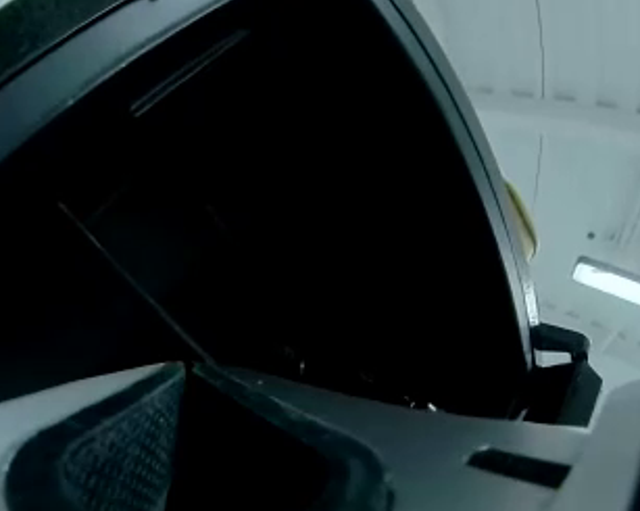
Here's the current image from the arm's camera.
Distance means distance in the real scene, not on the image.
The vector from point (42,126) to point (65,26) has a length of 26 mm.
Looking at point (46,71) and point (461,65), what sits nearer the lens is point (46,71).
In the real scene, point (61,107) and point (178,30) are separated by 38 mm, point to point.
Point (178,30) has a depth from the camera of 64 mm.
Relative to the camera, point (61,107) sits at a depth of 48 mm.
From the lens, point (65,26) is about 44 mm away.
The estimated depth of point (42,126) from the camera is 46 mm.
